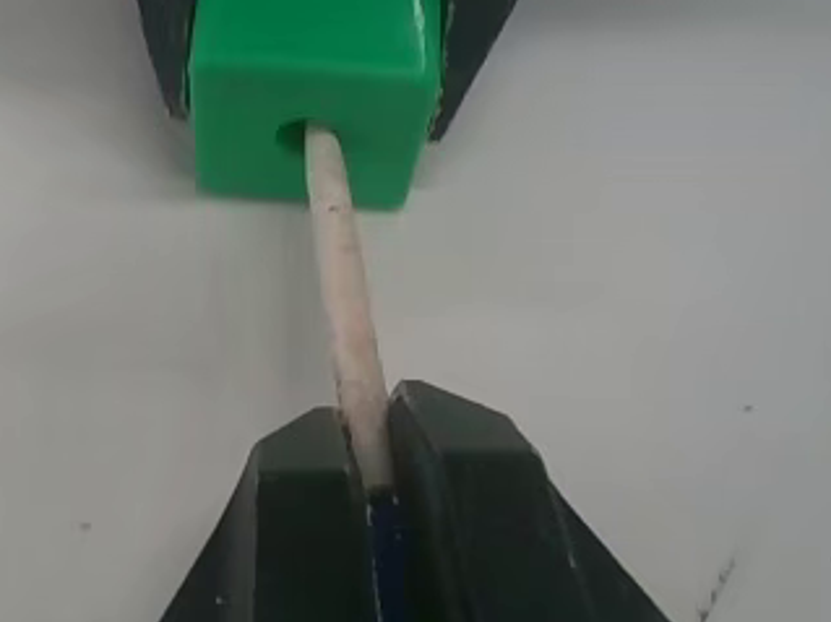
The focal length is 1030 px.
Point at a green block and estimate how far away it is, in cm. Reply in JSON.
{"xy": [316, 27], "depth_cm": 11.6}
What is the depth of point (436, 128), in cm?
12.7
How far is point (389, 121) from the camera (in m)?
0.121
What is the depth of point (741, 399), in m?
0.128
